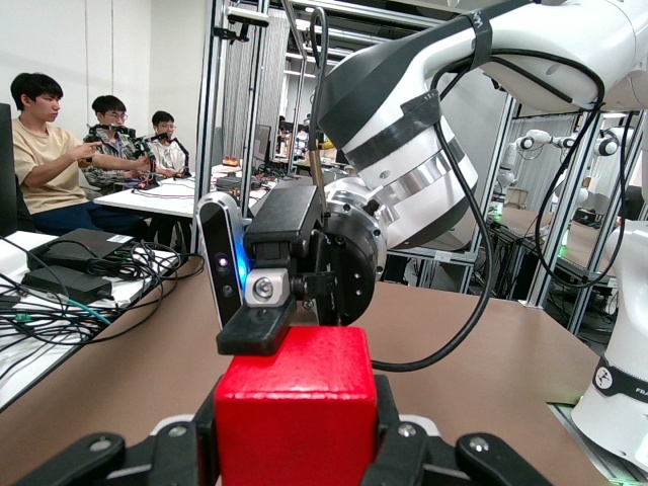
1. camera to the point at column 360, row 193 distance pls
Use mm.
around 357 millimetres
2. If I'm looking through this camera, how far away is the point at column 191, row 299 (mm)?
around 1040 millimetres
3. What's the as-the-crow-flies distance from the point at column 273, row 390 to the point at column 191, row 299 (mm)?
around 988 millimetres
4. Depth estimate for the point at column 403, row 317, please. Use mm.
around 1135 millimetres
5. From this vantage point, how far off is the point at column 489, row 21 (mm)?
around 347 millimetres
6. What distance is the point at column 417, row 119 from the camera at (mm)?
around 322 millimetres
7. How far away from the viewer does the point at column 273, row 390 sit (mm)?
around 118 millimetres
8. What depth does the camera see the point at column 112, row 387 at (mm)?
around 664 millimetres
